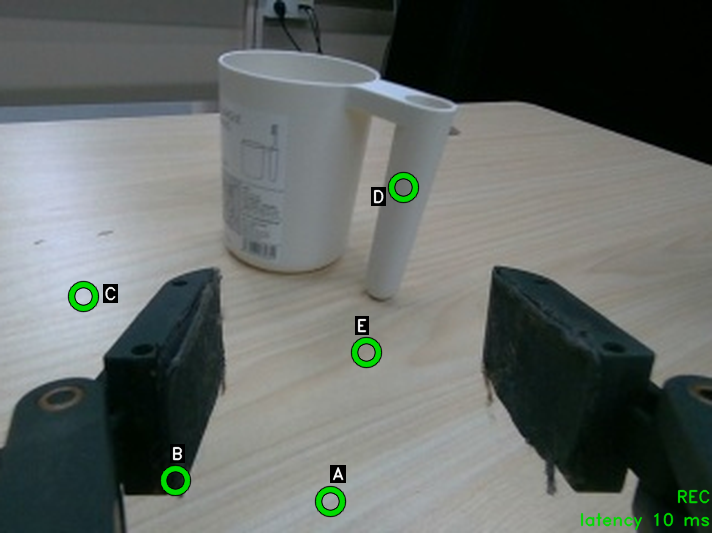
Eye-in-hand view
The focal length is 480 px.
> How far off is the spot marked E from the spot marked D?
Approximately 7.2 cm.
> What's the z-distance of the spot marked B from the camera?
Approximately 7.1 cm.
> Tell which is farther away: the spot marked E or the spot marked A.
The spot marked E.
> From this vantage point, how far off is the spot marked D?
Approximately 20.6 cm.
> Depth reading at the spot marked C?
Approximately 20.5 cm.
